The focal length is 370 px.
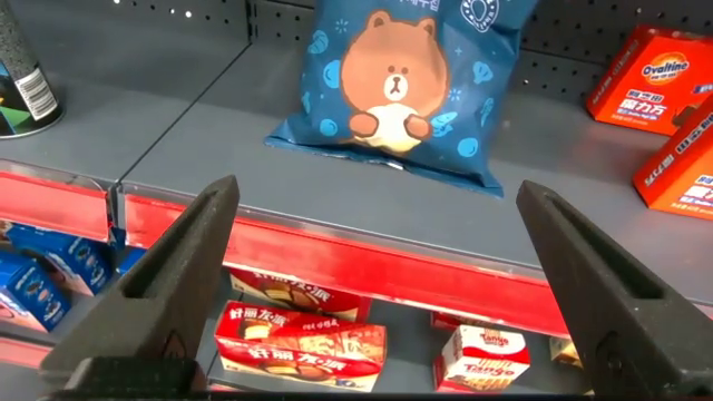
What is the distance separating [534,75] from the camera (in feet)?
1.56

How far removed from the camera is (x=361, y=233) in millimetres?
266

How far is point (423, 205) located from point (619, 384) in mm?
223

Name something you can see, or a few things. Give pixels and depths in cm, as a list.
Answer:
- crinkled blue chip bag (401, 78): 27.5 cm

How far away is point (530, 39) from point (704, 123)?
0.716 feet

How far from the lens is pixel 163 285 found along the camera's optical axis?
0.08m

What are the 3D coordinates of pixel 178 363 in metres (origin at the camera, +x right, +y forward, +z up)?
(-0.030, 0.061, -0.028)

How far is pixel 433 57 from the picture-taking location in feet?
0.89

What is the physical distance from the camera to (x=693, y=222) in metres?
0.33

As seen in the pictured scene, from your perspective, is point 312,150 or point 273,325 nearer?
point 312,150

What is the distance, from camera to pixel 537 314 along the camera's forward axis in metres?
0.27

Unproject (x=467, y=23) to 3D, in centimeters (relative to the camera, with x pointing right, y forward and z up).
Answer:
(8.5, 27.2, 13.3)

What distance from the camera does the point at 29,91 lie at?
11.09 inches

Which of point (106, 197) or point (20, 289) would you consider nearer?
point (106, 197)

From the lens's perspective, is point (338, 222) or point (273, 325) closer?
point (338, 222)

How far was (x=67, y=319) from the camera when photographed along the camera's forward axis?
579 mm

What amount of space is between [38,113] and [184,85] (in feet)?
0.41

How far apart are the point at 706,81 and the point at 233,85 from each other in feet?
1.71
